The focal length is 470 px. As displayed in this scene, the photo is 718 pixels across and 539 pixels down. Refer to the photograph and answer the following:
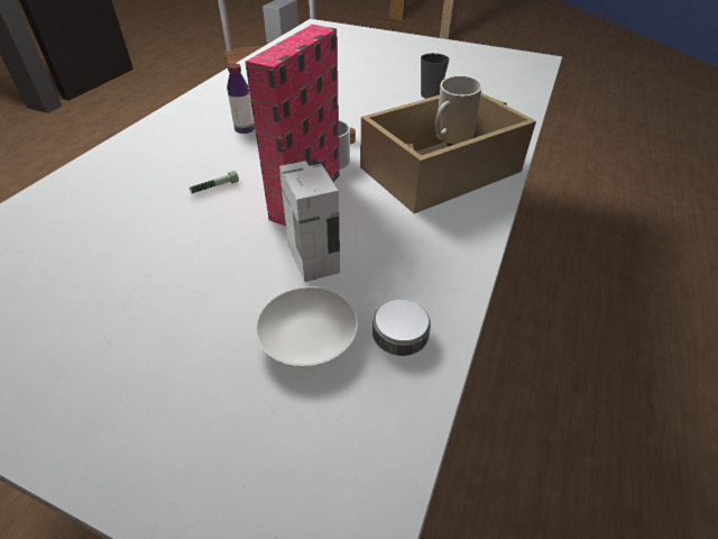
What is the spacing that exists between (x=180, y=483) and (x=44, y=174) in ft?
6.96

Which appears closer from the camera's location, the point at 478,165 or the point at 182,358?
the point at 182,358

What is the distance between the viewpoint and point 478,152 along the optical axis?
2.997 feet

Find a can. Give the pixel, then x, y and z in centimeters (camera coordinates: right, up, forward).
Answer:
(401, 327), at (6.0, -8.3, 66.8)

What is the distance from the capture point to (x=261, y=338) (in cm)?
66.5

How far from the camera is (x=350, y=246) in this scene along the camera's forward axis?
847 millimetres

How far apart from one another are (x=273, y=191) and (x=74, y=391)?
436 mm

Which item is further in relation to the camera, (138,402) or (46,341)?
(46,341)

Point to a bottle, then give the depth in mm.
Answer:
(239, 100), 1088 mm

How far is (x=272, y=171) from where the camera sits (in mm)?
810

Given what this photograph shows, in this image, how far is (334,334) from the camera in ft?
2.29

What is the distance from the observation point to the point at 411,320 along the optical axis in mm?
678

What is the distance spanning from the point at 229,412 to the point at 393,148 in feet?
1.85

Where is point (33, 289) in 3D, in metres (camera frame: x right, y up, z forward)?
(-0.531, -0.032, 0.759)

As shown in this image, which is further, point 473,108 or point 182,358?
point 473,108

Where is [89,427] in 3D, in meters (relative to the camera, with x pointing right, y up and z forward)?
(-0.341, -0.199, 0.589)

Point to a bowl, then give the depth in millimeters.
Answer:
[306, 326], 707 millimeters

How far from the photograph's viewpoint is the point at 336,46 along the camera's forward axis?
82.3 centimetres

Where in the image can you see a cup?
(432,73)

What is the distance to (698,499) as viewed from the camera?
1140 millimetres

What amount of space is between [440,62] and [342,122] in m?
0.44
